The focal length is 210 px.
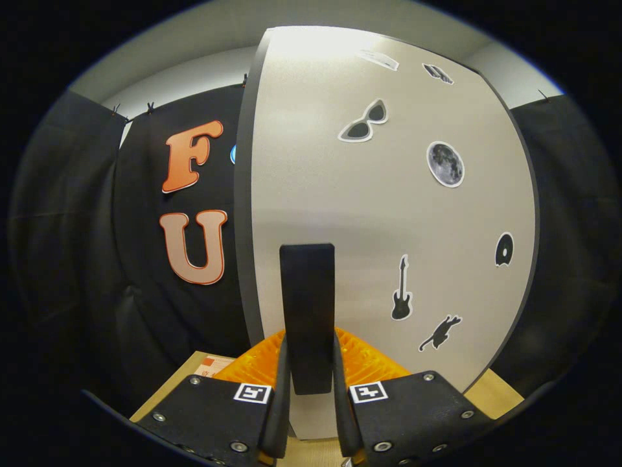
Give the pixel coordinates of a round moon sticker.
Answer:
[445, 164]

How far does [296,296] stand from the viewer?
117mm

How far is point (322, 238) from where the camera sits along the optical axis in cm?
14.3

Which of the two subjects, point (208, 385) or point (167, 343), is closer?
point (208, 385)

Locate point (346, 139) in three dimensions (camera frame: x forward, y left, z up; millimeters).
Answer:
(139, -25, 78)

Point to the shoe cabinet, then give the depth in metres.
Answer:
[385,214], 0.146 metres

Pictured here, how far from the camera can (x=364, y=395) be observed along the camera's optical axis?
5.7cm

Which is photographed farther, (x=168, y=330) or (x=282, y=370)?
(x=168, y=330)

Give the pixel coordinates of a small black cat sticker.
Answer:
[440, 332]

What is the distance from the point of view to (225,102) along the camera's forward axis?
67.9 cm

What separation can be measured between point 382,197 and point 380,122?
0.070 metres

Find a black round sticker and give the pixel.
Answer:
[503,250]

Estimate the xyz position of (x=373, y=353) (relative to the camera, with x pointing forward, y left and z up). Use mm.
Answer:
(98, -35, -77)

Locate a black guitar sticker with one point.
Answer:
(402,289)

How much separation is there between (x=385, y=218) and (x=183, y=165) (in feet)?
2.695

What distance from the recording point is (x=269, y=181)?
0.139 meters

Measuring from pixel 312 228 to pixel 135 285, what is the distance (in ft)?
3.283

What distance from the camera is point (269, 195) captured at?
140 mm

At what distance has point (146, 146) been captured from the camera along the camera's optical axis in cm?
68.9

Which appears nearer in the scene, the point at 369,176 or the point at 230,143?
the point at 369,176

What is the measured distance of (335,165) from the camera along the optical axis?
141mm

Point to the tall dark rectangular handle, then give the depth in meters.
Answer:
(308,318), 0.117 meters

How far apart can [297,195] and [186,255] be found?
730 millimetres
